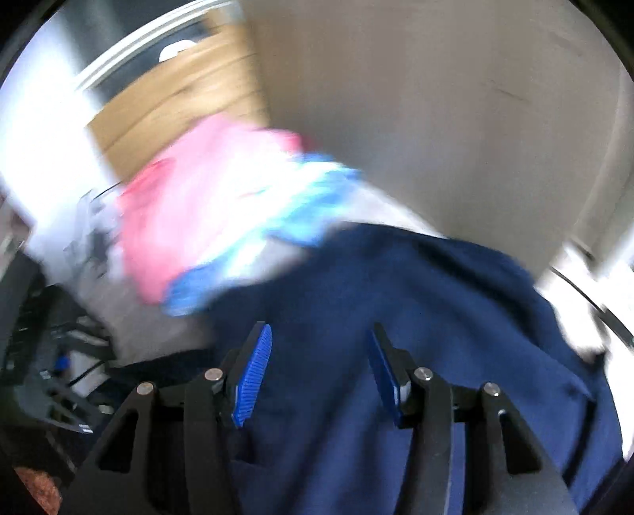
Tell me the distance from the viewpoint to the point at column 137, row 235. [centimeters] 18.5 cm
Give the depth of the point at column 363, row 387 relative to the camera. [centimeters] 14.6 cm
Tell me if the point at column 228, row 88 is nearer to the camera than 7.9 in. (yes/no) no
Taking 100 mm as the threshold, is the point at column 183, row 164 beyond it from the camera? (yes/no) yes
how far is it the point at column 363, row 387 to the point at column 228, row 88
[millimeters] 541 mm
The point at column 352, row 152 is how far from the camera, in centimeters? 25.6 cm
